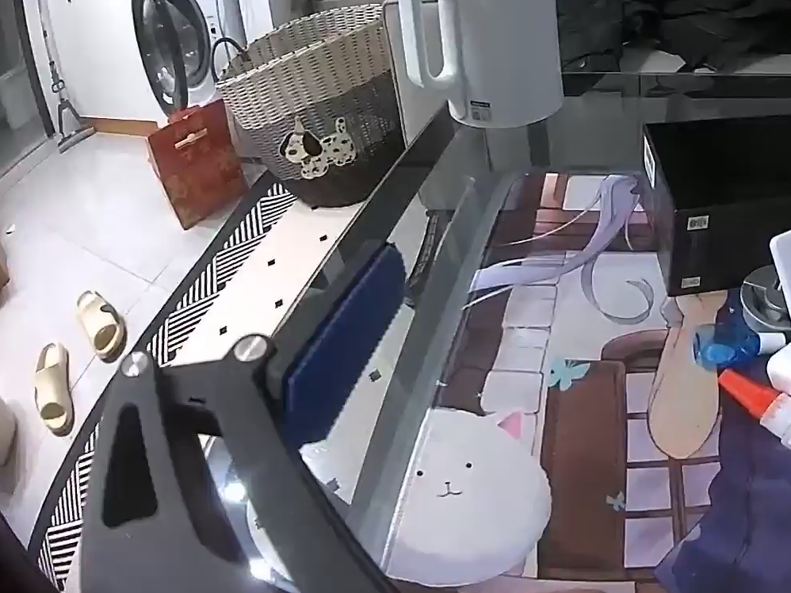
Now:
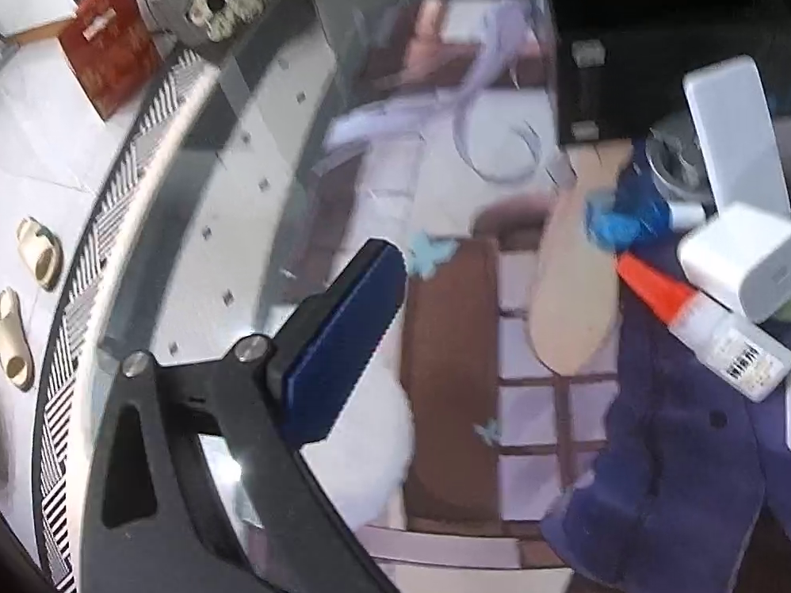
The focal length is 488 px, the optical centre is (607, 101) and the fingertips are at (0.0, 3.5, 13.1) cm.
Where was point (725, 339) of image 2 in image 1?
out of view
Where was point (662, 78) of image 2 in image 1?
[751, 239]
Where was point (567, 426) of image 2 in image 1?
[680, 496]
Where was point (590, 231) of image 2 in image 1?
[698, 356]
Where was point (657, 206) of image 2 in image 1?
[749, 336]
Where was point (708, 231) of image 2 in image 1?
[787, 348]
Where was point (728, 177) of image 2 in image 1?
out of view
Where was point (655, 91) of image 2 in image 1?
[746, 249]
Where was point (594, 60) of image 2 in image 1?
[702, 229]
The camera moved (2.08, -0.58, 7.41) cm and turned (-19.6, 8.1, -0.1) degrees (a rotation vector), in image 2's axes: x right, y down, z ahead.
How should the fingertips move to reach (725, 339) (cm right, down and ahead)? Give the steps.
Match in image 1: out of view, so can't triangulate
Estimated depth ≈ 16.6 cm
Right of the camera ≈ 4.5 cm
Down from the camera ≈ 9.1 cm
From the fingertips = (right, down, depth) - fingertips = (4.5, 9.1, 16.6) - (0.0, 3.5, 13.1) = (4.5, 5.6, 3.5) cm
Is that point where the fingertips would close? no
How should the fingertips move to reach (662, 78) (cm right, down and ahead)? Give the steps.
Match in image 1: (751, 239)
Lens distortion: too large to triangulate
Estimated depth ≈ 23.8 cm
Right of the camera = (x - centre x) × depth / focal length = (662 - 607) × 23.8 / 488 = 2.7 cm
Down from the camera = (y - centre y) × depth / focal length = (78 - 101) × 23.8 / 488 = -1.1 cm
From the fingertips = (right, down, depth) - fingertips = (2.7, -1.1, 23.8) - (0.0, 3.5, 13.1) = (2.7, -4.6, 10.7) cm
Is that point where the fingertips would close? no
